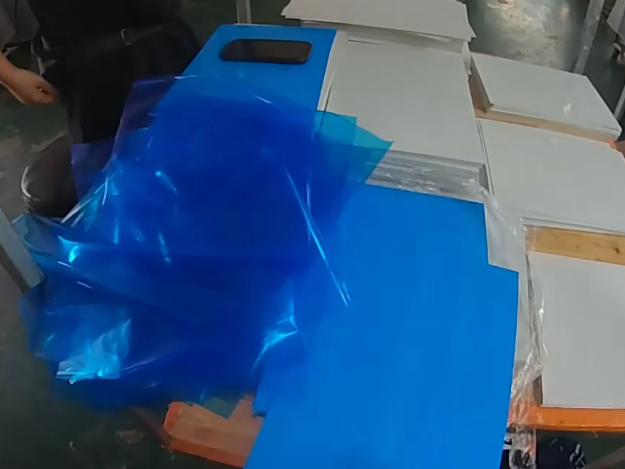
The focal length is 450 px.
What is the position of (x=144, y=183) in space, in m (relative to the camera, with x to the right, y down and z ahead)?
(-0.201, -0.062, 0.508)

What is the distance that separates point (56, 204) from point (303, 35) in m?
0.605

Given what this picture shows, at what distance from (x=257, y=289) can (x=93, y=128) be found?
0.461 meters

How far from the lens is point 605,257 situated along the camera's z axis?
2.115 ft

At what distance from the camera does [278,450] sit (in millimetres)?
392

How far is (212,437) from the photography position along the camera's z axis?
0.993 metres

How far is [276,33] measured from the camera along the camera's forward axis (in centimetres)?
82.6

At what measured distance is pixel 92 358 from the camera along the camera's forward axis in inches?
16.59

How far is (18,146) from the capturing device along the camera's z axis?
189.9 centimetres

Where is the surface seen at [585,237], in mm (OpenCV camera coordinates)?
(466, 3, 656)

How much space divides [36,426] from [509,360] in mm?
1281

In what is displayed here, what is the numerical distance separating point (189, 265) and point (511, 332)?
37.7 cm

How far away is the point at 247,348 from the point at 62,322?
0.221 m

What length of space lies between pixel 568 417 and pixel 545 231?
0.299 meters

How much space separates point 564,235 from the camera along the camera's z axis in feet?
2.144

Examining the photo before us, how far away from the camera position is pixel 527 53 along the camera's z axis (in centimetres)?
263.4

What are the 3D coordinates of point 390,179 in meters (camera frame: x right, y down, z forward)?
(0.110, -0.077, 0.620)

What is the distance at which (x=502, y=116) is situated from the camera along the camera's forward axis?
2.895ft
